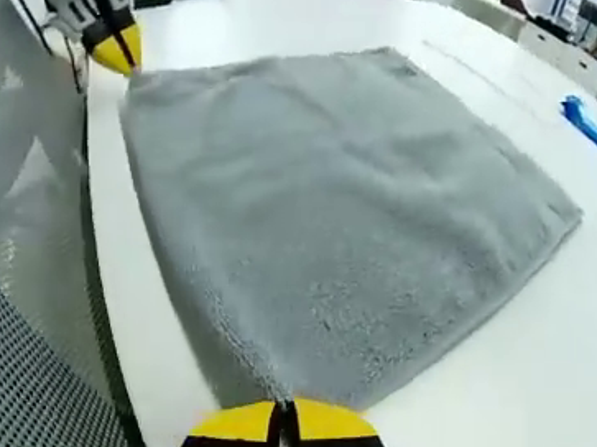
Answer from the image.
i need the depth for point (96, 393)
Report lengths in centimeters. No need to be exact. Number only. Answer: 13
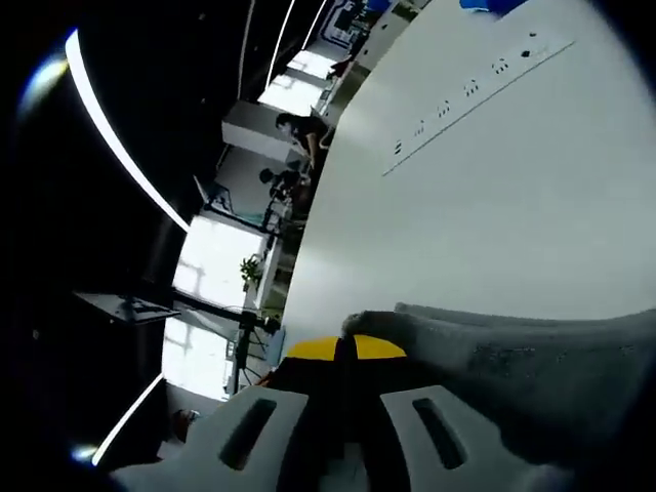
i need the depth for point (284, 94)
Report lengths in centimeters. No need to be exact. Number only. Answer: 449
